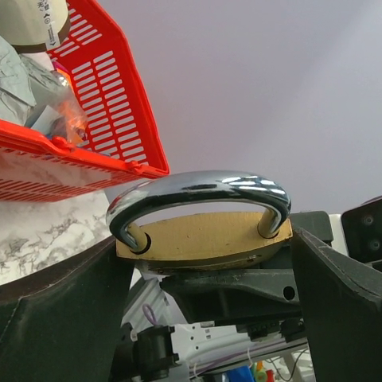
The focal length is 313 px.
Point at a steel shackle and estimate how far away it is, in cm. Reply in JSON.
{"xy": [199, 186], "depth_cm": 8.0}
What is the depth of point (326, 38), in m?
0.73
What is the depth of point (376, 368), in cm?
6.8
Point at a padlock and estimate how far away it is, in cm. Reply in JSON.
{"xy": [203, 237], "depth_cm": 11.5}
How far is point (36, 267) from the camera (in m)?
0.52
